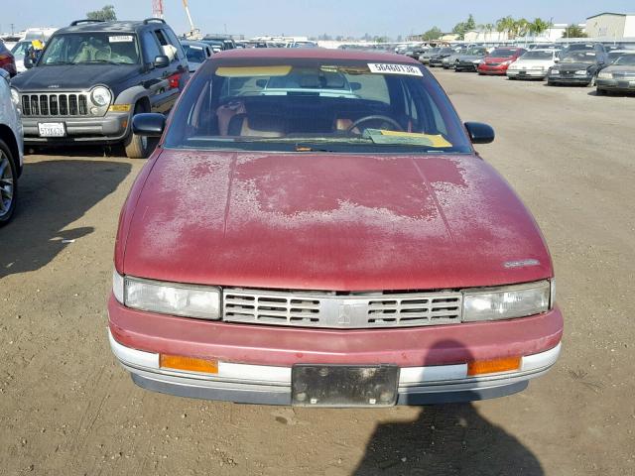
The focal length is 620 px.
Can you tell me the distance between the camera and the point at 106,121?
812cm

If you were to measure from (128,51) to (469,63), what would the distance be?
1217 inches

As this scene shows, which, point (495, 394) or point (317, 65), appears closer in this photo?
point (495, 394)

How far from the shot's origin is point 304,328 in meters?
2.37

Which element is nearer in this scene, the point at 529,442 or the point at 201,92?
the point at 529,442

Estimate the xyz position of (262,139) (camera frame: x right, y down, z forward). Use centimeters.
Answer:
(-32, -58, 361)

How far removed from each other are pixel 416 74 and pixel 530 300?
210 centimetres

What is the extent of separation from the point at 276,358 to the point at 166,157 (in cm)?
155

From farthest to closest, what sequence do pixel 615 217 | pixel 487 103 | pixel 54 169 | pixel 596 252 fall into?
pixel 487 103, pixel 54 169, pixel 615 217, pixel 596 252

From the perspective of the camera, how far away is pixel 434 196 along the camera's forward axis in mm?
2936

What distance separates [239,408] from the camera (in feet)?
9.93

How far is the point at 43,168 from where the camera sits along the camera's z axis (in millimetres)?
8031

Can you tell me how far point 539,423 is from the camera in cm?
295

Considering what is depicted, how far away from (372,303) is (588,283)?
2868mm

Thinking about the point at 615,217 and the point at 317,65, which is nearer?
the point at 317,65

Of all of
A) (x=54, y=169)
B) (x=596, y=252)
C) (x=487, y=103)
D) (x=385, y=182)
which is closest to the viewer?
(x=385, y=182)

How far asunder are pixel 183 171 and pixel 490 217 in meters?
1.53

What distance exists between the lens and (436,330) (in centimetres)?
240

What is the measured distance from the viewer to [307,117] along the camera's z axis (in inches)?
148

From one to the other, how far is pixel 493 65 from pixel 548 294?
31727 millimetres

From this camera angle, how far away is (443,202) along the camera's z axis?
2.87 metres

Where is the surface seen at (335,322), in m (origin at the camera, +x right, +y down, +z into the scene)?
(0.07, 0.32, 2.36)

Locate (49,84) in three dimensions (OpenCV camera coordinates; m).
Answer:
(-3.55, -2.03, 8.20)
